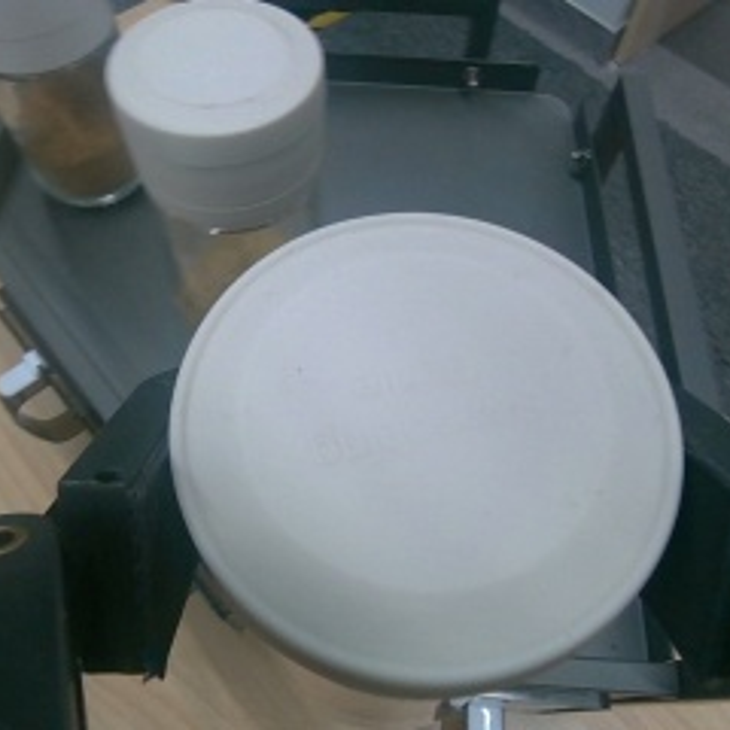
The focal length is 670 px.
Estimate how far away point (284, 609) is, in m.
0.072
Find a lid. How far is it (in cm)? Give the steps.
Pixel: (427, 448)
Edges: (171, 454), (682, 454)
Apparent size = 682 - 171 = 511 px
Real size ≈ 6.2 cm
Distance = focal length · real size / apparent size = 670 · 6.2 / 511 = 8.1 cm
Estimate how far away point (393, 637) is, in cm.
7.2
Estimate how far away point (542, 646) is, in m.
0.072
